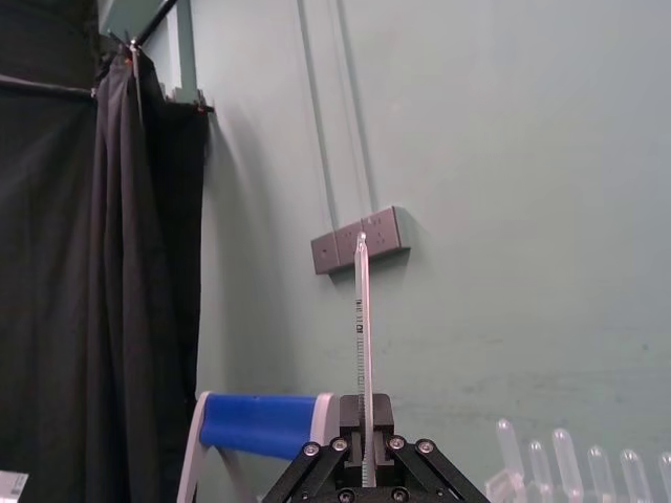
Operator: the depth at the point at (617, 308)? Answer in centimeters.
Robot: 57.7 centimeters
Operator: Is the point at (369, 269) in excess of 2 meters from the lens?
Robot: no
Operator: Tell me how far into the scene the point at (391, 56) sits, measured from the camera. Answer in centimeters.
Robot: 88.2 centimeters
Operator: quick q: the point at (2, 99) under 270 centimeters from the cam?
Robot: yes
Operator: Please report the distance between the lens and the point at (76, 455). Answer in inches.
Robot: 41.1 inches
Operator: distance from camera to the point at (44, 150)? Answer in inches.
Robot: 46.9 inches
